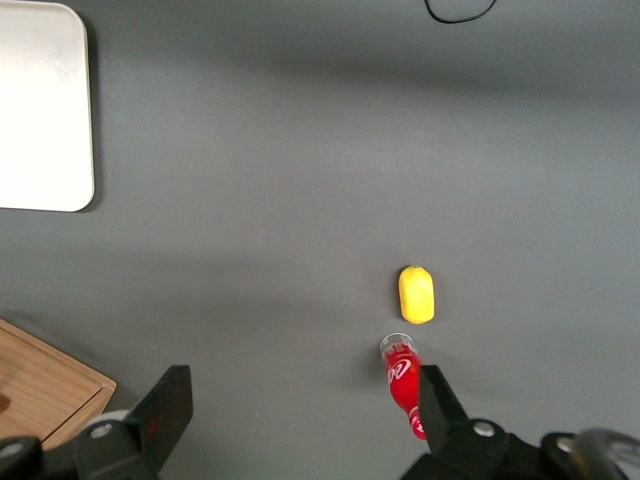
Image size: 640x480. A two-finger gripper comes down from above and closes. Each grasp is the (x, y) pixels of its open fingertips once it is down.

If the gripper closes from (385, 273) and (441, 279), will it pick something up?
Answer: Yes

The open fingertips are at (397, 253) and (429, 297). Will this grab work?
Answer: No

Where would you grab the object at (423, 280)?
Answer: [[391, 294], [434, 289]]

